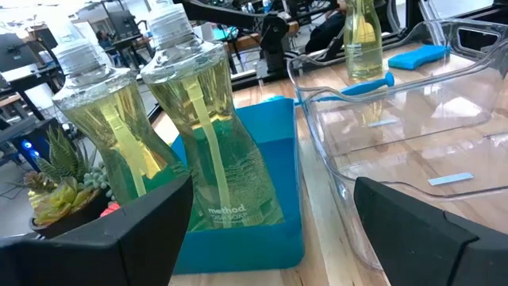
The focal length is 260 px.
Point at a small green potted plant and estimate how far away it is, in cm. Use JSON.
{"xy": [69, 187], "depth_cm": 33.5}
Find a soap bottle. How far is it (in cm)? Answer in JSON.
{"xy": [186, 75], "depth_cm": 16.7}
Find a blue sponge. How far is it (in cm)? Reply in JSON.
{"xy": [409, 59], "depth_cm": 54.3}
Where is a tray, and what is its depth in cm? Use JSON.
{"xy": [252, 247], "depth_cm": 23.2}
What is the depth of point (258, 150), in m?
0.238
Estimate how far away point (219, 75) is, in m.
0.183
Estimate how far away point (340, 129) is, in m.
0.378
